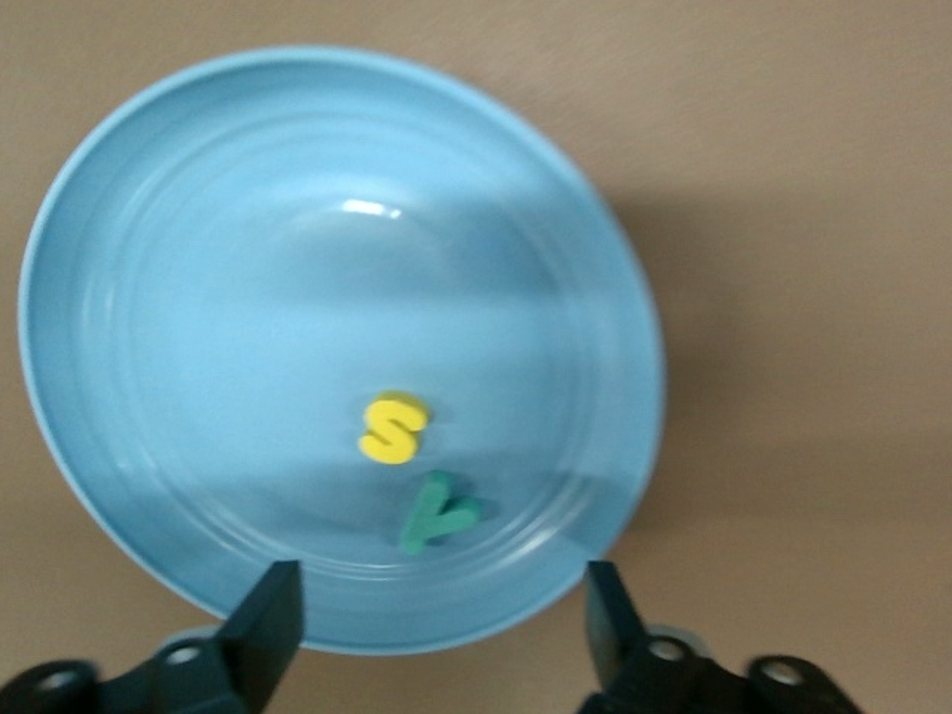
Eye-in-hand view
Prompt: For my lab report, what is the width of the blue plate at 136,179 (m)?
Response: Around 0.193m across.

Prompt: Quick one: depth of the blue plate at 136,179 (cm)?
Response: 16.7cm from the camera.

